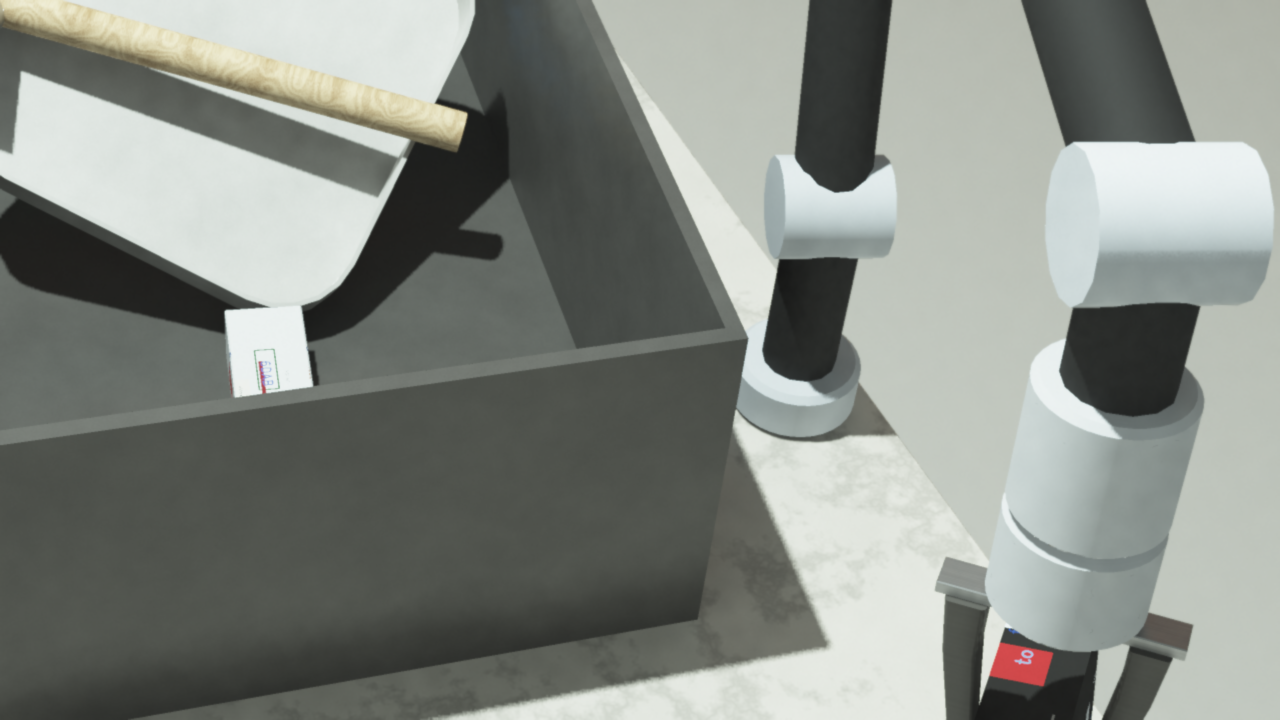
the surface at column 151, row 379 depth (from camera): 1.42 m
the surface at column 166, row 236 z-depth: 1.45 m
viewer distance to the surface at column 135, row 683: 1.23 m
line length the surface at column 368, row 697 to the surface at column 269, row 389: 0.20 m
depth reading for the surface at column 269, row 389: 1.37 m
the surface at column 717, row 94 camera range: 3.19 m
